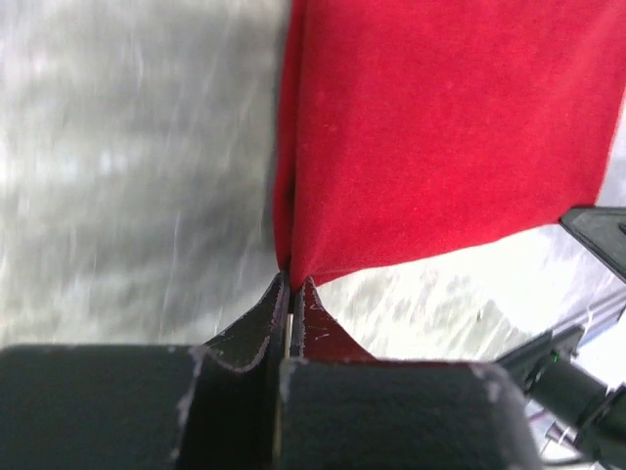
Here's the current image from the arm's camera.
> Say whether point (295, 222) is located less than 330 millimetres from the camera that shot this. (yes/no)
Yes.
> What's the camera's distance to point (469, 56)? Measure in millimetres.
Approximately 167 millimetres.
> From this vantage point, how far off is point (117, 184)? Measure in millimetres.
I'd say 118 millimetres.
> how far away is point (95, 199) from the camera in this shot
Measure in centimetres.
Close to 11.6 centimetres.
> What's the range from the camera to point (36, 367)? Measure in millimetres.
33 millimetres from the camera.
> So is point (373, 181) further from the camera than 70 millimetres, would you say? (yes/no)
Yes.
